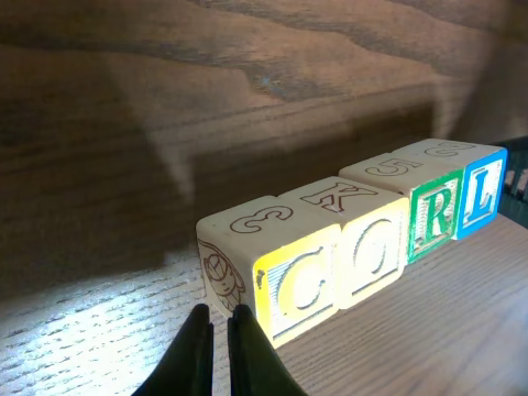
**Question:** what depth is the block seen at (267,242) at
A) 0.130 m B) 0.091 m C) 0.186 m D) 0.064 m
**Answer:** B

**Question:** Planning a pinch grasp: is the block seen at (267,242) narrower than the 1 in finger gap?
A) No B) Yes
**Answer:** A

